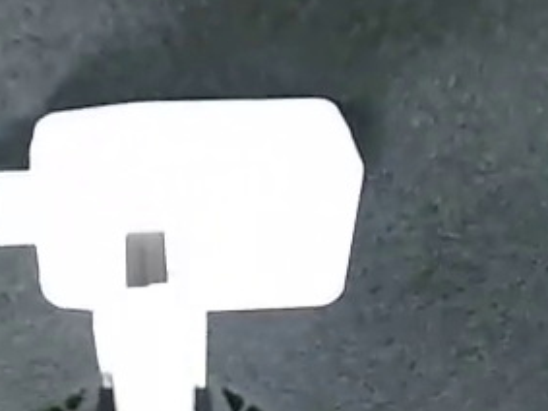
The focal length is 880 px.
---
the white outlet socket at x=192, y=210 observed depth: 0.131 meters
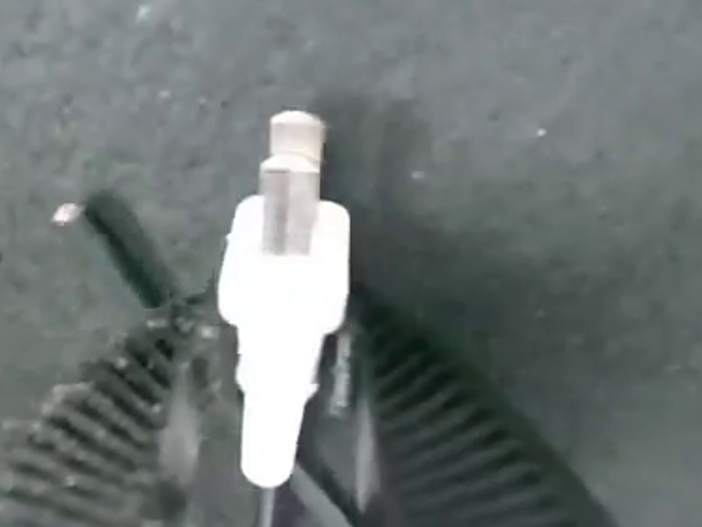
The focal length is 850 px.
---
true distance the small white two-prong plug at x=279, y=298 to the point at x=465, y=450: 0.028 meters
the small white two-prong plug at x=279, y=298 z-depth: 0.106 meters
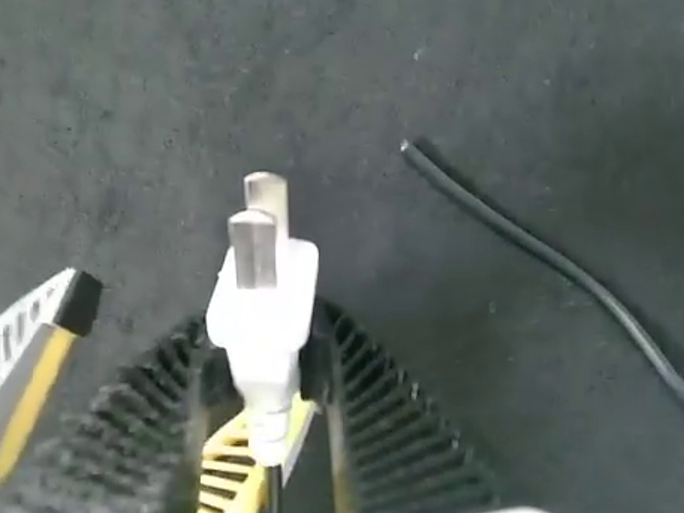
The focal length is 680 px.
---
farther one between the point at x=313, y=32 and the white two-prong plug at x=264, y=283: The point at x=313, y=32
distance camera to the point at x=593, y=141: 0.210 meters
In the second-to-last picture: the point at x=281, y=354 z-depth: 0.110 meters
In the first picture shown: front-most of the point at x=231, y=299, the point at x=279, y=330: The point at x=231, y=299
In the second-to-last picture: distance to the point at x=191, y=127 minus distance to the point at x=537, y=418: -0.022 meters
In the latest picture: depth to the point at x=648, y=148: 0.208 meters
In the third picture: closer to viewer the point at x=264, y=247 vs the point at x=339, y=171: The point at x=264, y=247
